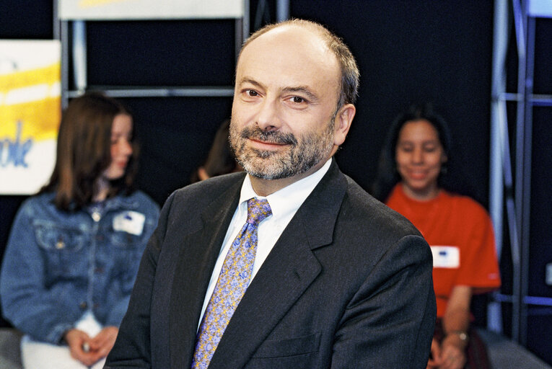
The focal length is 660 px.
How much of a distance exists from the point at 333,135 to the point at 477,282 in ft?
6.60

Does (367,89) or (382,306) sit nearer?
(382,306)

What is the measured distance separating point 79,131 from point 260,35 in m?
1.82

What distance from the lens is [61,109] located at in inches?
152

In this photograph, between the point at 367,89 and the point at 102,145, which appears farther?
the point at 367,89

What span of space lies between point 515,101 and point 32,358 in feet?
9.60

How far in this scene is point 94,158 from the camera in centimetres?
306

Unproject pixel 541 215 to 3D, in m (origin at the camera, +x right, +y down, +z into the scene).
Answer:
(1.56, 0.18, 3.88)

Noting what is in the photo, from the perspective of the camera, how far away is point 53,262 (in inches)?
117

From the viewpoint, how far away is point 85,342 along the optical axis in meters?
2.82

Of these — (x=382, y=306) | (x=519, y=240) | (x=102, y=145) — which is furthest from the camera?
(x=519, y=240)

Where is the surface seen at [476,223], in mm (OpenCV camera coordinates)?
(1036, 199, 3396)

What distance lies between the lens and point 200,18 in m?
3.78

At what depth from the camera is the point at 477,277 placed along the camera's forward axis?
3.28m

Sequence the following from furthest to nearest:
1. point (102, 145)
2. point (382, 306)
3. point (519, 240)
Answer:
1. point (519, 240)
2. point (102, 145)
3. point (382, 306)

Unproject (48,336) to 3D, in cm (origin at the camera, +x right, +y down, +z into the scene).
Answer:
(-97, 65, 282)

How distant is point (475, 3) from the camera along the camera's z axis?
3.82 meters

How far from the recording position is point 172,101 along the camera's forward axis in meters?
3.96

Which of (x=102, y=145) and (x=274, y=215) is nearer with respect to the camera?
(x=274, y=215)

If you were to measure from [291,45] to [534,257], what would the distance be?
2.99 m

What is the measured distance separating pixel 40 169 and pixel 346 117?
2.77 metres

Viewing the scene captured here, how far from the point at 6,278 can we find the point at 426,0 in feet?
8.89

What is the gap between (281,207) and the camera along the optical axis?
1.52 m
